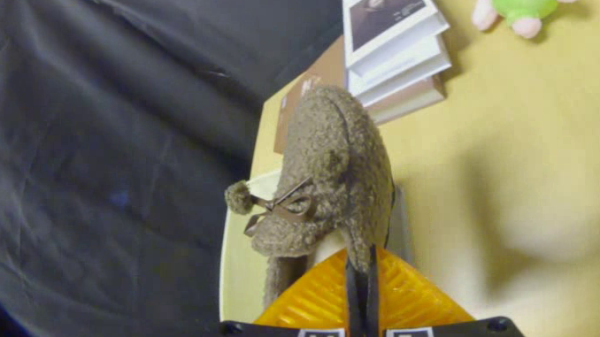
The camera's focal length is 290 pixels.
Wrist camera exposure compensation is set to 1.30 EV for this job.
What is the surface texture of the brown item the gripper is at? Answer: It has a fuzzy, nubbly texture like fleece.
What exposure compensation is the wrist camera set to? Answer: 1.30 EV
the depth at the spot at pixel (480, 47)? Answer: 34.8cm.
distance camera the yellow table at (553, 102) Answer: 24.6cm.
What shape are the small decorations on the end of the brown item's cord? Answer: They look like small round balls.
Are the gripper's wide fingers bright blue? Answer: No, they are orange.
distance from the yellow table at (553, 102) to the spot at pixel (176, 80)? Answer: 105.6cm.
